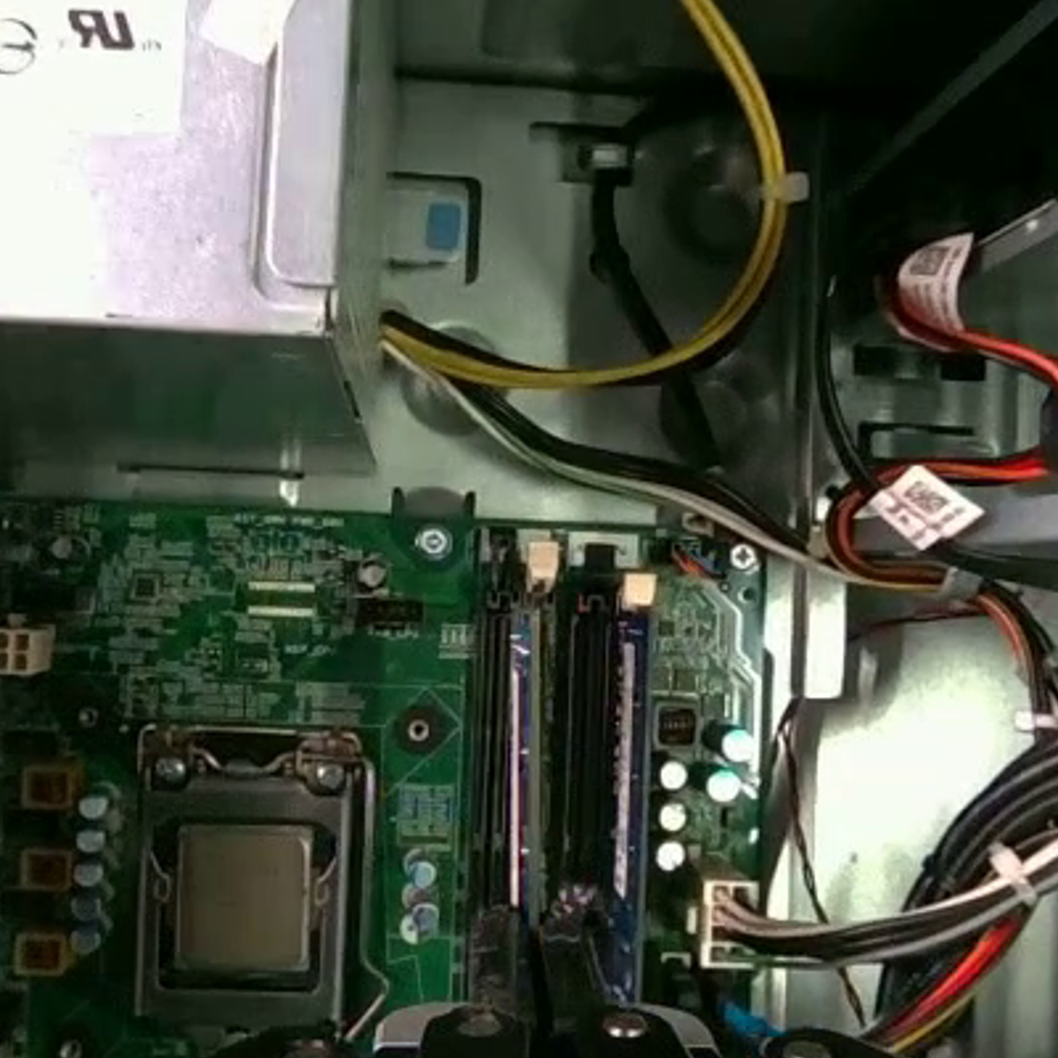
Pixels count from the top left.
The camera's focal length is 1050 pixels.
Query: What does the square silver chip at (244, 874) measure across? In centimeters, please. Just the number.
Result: 3.0
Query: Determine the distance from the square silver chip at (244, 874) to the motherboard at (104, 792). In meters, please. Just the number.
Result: 0.037
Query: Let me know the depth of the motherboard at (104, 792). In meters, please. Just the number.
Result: 0.236
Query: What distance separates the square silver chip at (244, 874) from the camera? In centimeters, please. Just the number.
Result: 23.3
